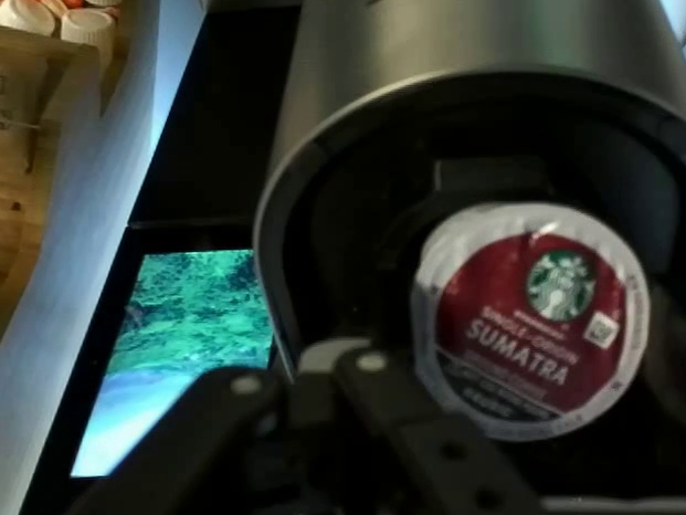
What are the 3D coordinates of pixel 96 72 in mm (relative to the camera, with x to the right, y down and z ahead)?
(-104, -79, 347)

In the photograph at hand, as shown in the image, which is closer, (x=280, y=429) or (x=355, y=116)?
(x=280, y=429)

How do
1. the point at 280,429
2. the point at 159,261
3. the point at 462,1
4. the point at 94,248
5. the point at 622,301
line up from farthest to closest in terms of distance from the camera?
1. the point at 94,248
2. the point at 159,261
3. the point at 462,1
4. the point at 622,301
5. the point at 280,429

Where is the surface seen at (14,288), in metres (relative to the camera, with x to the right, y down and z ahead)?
(-0.116, 0.011, 0.294)

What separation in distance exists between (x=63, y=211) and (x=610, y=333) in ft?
0.80

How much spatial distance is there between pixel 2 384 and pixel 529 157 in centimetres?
20.5

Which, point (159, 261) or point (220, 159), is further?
point (220, 159)

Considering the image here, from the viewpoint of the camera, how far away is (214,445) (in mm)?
104

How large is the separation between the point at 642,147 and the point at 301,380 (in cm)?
9.2

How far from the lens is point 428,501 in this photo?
88 mm

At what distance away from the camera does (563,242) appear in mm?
146

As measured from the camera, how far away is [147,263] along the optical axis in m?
0.29

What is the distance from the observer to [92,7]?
1.354ft

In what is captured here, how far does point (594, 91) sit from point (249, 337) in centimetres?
14.9

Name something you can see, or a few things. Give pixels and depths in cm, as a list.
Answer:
- coffeemaker chamber (641, 191): 17.9 cm
- coffee pod (531, 323): 15.0 cm

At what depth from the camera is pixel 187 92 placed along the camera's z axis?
0.37 m

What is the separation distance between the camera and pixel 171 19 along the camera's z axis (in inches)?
17.41

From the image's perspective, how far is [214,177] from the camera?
32.4cm
